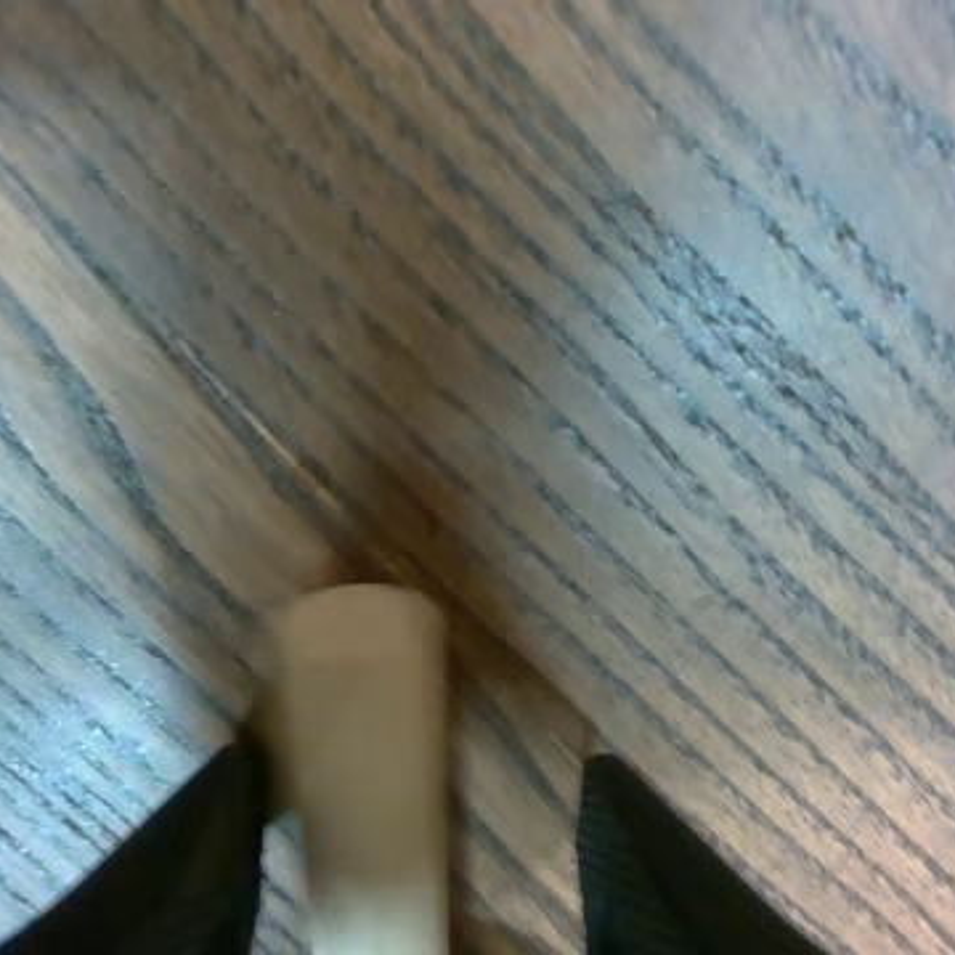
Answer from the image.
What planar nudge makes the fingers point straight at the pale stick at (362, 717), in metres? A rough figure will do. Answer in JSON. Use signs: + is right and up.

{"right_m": -0.01, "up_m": 0.01}

